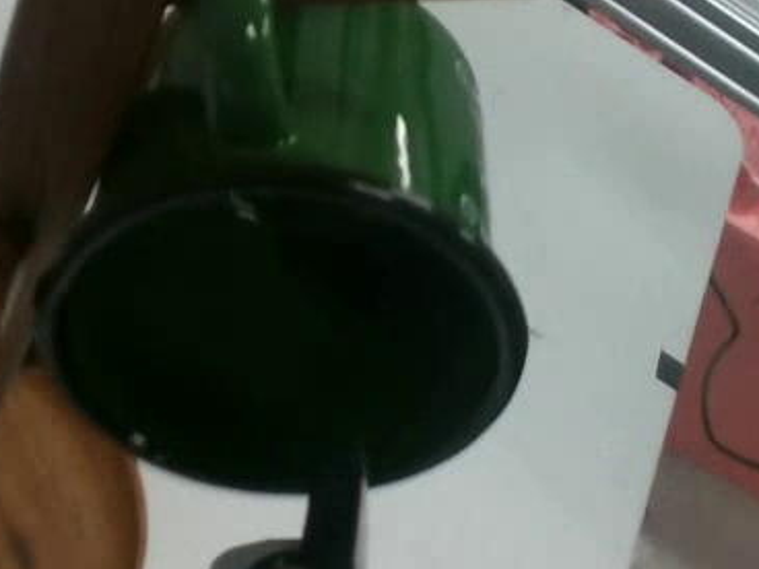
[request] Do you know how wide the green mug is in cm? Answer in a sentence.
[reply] My estimate is 8 centimeters.
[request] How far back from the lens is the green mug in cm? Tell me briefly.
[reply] About 27 centimeters.
